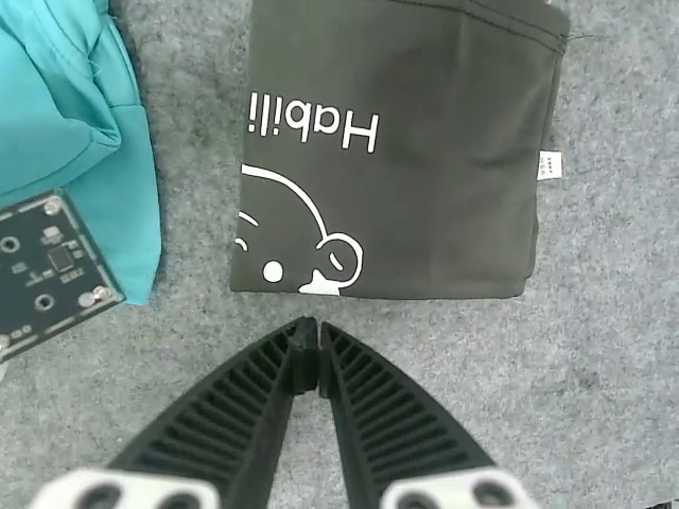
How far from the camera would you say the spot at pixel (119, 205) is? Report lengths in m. About 0.247m.
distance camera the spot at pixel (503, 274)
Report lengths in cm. 25.3cm.
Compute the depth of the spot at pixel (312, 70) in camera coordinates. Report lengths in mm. 233mm, roughly.
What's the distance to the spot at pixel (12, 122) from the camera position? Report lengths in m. 0.223m from the camera.
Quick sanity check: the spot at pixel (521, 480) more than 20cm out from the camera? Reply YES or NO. YES.
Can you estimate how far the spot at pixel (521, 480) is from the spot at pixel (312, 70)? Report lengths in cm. Estimated: 27.8cm.
